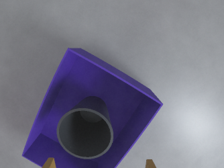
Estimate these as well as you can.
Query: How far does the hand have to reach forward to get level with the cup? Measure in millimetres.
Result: It's 113 mm.
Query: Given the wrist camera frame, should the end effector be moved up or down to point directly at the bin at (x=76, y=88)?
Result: Up in the wrist-cam view.
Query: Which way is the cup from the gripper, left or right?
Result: Left, as far as I can tell.
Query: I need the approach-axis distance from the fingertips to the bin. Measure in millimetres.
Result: The bin: 141 mm.
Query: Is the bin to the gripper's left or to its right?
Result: Left.
